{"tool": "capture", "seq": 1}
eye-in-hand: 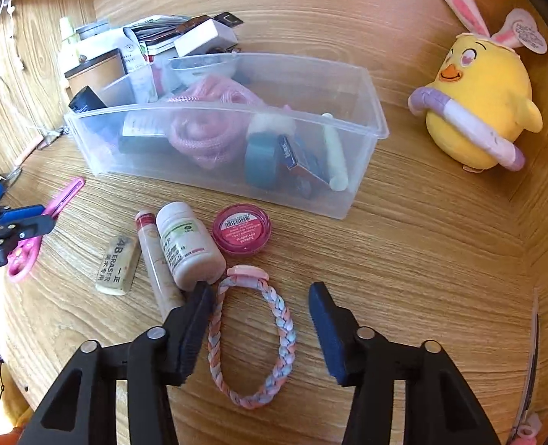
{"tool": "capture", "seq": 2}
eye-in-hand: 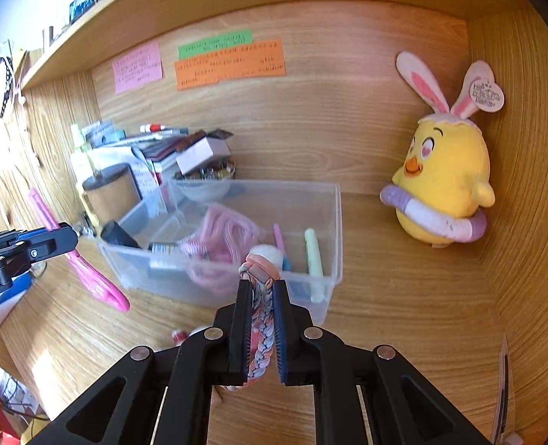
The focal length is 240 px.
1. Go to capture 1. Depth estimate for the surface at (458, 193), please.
190 millimeters
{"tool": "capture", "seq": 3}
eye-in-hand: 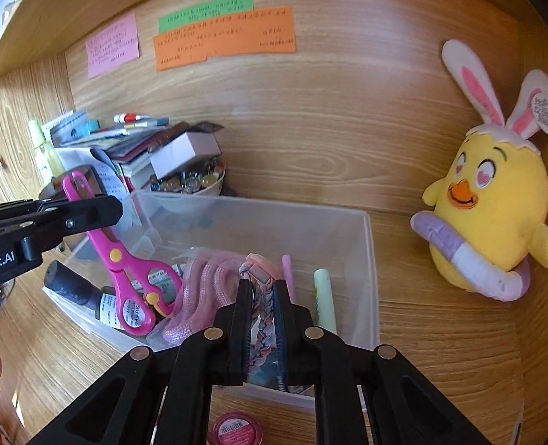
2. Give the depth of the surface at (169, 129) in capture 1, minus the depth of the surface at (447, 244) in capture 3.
-30 millimeters
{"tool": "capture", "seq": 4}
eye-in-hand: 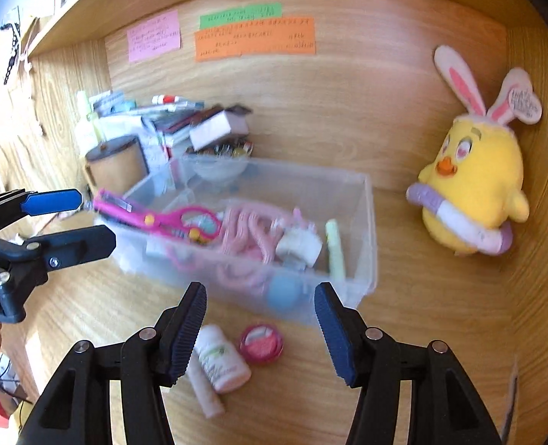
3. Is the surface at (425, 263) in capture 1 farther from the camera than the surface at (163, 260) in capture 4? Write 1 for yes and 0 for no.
0
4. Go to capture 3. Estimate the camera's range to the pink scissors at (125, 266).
149 millimeters
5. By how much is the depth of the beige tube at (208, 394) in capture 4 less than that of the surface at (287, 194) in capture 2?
180 millimeters
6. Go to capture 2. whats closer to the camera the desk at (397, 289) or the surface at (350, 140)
the desk at (397, 289)
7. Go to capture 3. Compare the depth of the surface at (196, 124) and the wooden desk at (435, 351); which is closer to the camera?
the wooden desk at (435, 351)
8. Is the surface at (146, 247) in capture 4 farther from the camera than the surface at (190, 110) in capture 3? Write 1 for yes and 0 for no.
0
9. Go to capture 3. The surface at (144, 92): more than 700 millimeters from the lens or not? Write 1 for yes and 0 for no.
0
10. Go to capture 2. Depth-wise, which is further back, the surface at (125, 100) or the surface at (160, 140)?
the surface at (125, 100)
